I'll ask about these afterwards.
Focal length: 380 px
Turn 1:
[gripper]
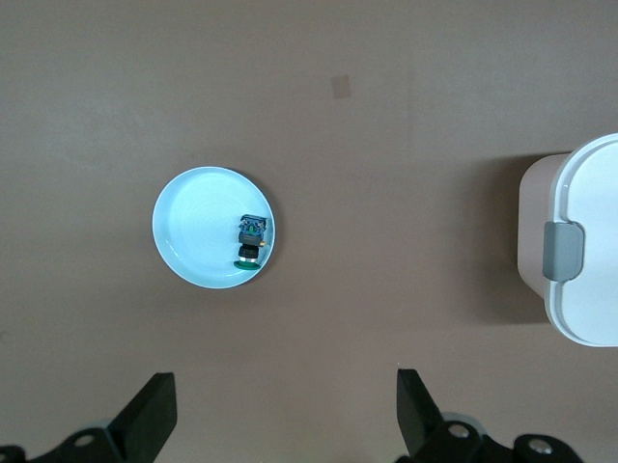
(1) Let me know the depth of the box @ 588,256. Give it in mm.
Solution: around 395 mm
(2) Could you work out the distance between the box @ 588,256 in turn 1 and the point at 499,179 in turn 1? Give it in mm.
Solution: around 173 mm
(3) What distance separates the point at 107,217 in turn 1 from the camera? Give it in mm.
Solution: around 577 mm
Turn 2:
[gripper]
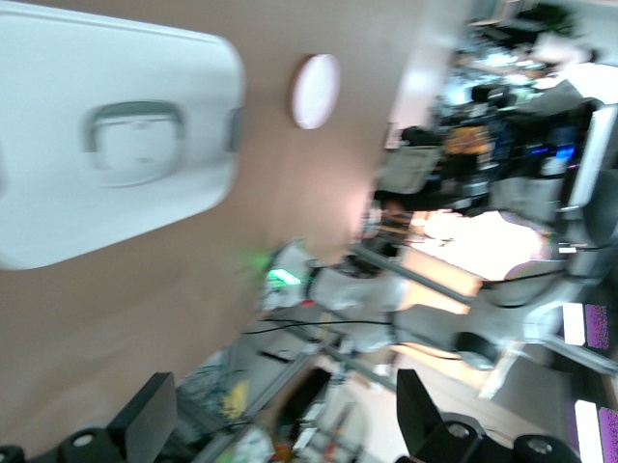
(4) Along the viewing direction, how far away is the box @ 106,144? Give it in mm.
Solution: around 389 mm
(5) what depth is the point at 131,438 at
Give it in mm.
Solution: around 115 mm
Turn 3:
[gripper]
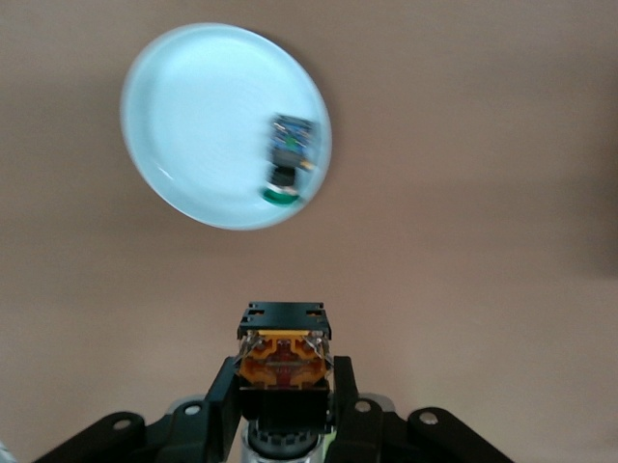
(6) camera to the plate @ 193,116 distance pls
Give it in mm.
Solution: around 345 mm
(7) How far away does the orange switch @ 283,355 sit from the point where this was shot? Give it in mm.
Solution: around 135 mm
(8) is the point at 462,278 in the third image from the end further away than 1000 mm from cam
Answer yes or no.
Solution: no
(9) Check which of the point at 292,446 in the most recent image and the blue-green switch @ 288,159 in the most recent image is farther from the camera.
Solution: the blue-green switch @ 288,159 in the most recent image
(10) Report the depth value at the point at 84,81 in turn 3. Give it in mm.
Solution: around 336 mm
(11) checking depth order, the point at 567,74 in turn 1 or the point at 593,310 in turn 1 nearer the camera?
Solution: the point at 593,310 in turn 1
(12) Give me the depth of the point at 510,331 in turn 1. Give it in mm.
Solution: around 575 mm
